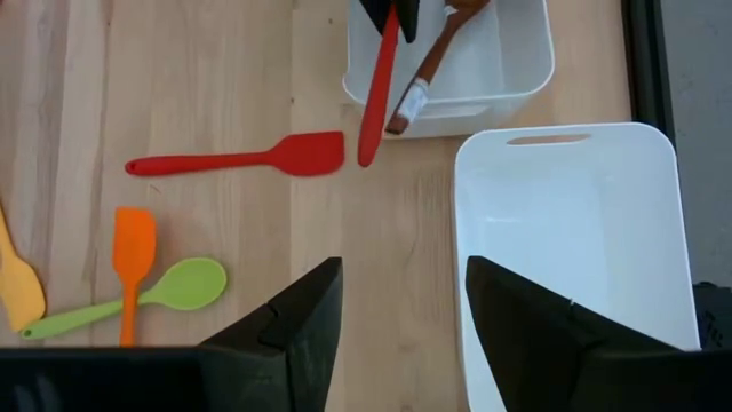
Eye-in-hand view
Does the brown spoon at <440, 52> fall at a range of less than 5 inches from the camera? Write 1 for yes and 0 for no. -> 0
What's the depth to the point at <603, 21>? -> 13.0 inches
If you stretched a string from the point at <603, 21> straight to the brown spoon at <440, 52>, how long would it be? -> 6.6 inches
